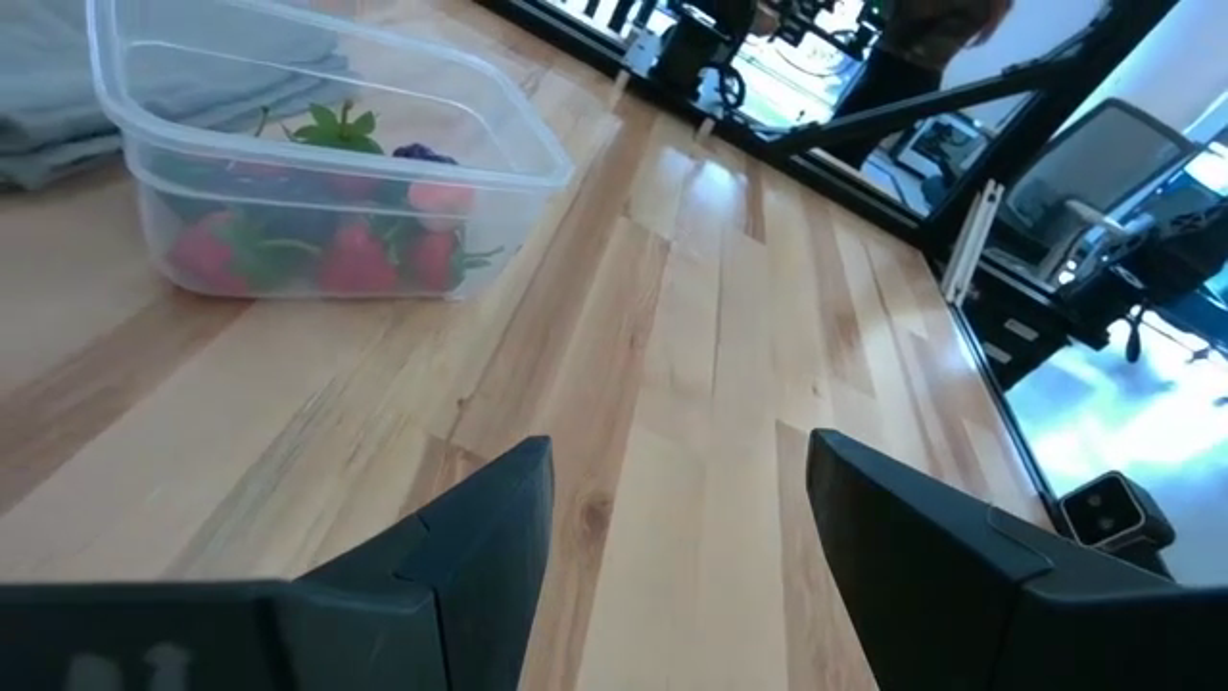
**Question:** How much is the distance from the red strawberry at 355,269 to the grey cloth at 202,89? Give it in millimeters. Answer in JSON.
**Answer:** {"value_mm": 119}

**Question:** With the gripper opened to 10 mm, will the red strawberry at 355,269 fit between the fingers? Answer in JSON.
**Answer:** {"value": false}

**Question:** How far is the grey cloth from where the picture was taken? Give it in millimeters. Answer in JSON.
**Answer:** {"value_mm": 283}

